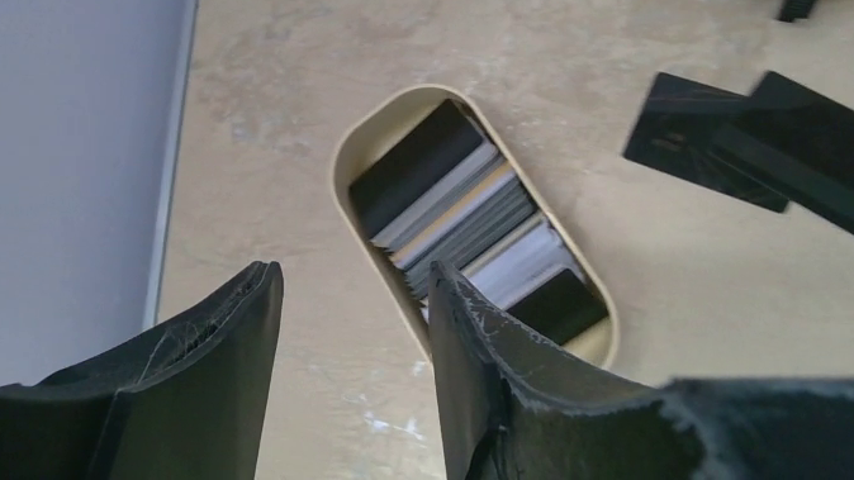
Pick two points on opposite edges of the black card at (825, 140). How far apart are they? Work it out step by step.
True size ≈ 5.4 cm
Endpoints: (792, 200), (844, 106)
Size in the image = √((844 − 792)² + (200 − 106)²) = 107 px
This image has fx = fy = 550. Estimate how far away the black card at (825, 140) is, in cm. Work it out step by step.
Distance = focal length × true size ÷ size in the image = 550 × 5.4 ÷ 107 = 27.8 cm
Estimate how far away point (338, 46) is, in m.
0.39
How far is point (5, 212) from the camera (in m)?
0.36
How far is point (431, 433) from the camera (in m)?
0.34
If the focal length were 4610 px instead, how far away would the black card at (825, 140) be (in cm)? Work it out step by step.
Distance = focal length × true size ÷ size in the image = 4610 × 5.4 ÷ 107 = 232.7 cm
